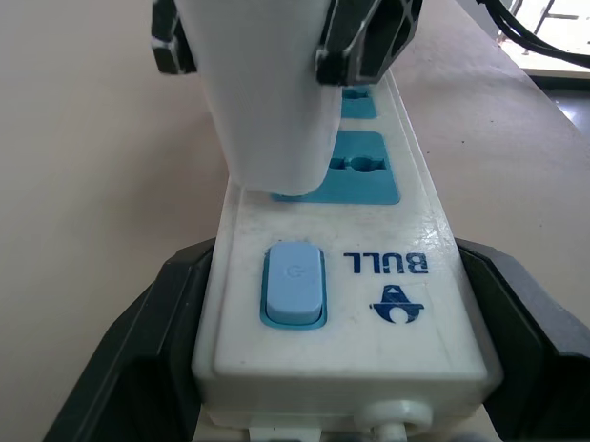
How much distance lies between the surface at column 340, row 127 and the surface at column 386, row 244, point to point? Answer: 4.7cm
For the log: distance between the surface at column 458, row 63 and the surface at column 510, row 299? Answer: 21.1cm
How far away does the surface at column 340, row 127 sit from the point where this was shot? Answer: 11.8cm
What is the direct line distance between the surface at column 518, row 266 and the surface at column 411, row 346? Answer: 2.9cm
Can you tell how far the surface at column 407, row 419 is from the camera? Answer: 7.1cm
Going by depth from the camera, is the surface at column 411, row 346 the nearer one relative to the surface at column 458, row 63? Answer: yes
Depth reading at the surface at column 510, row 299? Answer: 6.8cm
